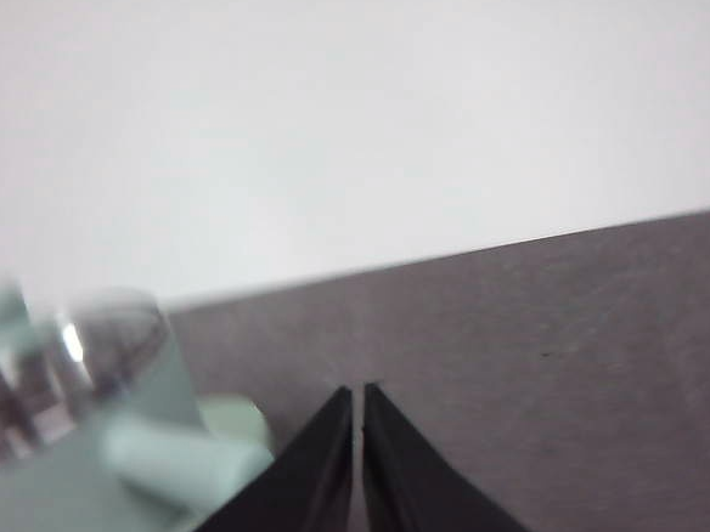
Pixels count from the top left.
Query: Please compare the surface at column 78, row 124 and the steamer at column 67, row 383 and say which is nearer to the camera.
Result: The steamer at column 67, row 383, it seems.
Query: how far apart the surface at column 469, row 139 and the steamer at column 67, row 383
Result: Roughly 21.2 inches in a straight line.
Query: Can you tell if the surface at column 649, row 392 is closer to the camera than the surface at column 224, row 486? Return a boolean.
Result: false
